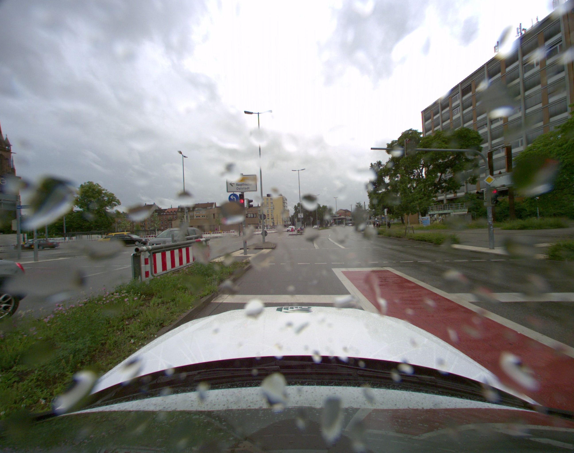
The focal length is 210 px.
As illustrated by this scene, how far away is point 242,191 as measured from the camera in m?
12.1

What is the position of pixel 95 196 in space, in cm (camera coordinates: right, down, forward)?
(-6611, -966, 7262)

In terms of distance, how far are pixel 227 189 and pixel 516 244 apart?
53.1 ft

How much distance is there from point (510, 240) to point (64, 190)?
109m

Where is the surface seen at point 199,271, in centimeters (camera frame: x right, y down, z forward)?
(-288, 143, 674)

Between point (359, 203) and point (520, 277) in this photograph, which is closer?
point (520, 277)

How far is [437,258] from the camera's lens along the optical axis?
30.1ft

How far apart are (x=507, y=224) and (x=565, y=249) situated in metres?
18.7

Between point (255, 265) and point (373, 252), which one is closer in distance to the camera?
point (255, 265)

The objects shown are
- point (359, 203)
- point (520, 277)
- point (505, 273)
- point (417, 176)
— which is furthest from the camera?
point (359, 203)

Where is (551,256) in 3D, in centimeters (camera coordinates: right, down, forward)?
(975, 115, 806)

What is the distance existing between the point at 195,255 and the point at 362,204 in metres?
48.4

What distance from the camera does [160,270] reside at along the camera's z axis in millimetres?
5549

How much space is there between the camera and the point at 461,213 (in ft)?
101

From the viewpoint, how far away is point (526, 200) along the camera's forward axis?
13.3m

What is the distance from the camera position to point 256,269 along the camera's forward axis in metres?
7.81

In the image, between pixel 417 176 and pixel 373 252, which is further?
pixel 417 176

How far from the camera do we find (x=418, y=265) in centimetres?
769

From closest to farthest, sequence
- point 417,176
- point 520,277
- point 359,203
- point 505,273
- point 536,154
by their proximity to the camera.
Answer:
point 520,277
point 505,273
point 536,154
point 417,176
point 359,203

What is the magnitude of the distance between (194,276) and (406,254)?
9785 millimetres

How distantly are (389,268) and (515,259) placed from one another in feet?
18.0

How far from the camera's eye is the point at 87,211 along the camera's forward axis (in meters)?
74.0

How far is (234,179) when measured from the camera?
12.1 m
